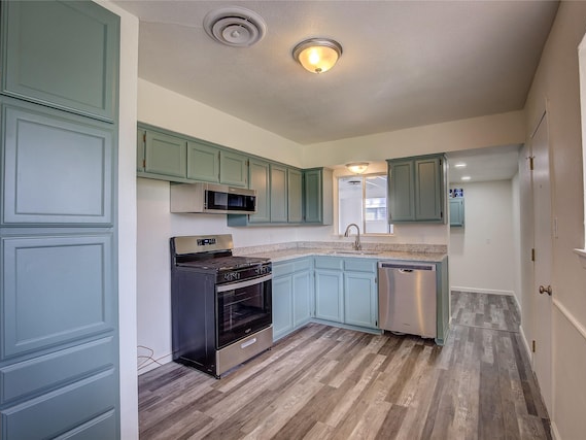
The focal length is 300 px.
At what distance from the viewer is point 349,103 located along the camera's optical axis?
3.11 meters

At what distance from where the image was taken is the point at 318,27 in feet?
6.27

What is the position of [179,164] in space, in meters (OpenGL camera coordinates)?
(-1.02, 0.50, -2.75)

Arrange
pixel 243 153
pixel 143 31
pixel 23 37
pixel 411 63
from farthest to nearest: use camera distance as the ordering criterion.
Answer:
pixel 243 153, pixel 411 63, pixel 143 31, pixel 23 37

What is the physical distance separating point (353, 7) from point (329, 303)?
3.19m

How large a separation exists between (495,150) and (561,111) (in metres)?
2.15

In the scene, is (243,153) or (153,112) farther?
(243,153)

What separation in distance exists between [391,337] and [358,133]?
2.64 meters

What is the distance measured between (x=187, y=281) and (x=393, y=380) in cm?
202

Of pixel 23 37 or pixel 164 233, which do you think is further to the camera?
pixel 164 233

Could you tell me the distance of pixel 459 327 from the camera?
392cm

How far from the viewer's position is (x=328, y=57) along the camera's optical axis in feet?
6.98

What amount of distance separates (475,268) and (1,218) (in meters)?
6.74

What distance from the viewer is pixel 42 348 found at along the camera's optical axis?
1384mm

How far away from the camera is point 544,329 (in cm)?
227

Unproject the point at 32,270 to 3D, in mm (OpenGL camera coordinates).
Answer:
(-1152, -223, -1354)

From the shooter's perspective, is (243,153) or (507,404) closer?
(507,404)

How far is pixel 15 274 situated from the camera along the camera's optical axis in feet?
4.28

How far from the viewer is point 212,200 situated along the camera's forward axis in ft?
9.58

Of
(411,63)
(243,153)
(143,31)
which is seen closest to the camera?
(143,31)

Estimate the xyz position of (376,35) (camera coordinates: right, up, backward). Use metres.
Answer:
(0.55, 1.21, -1.99)

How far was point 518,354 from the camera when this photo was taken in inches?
120

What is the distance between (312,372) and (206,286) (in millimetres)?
1225
